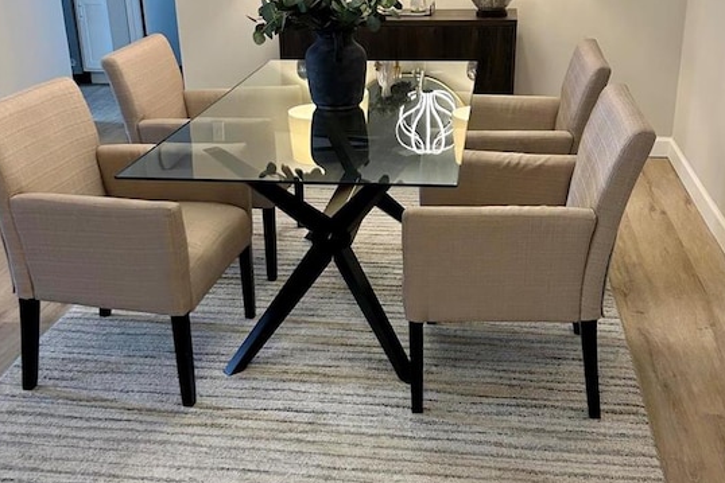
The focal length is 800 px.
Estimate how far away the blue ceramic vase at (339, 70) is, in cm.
258.8
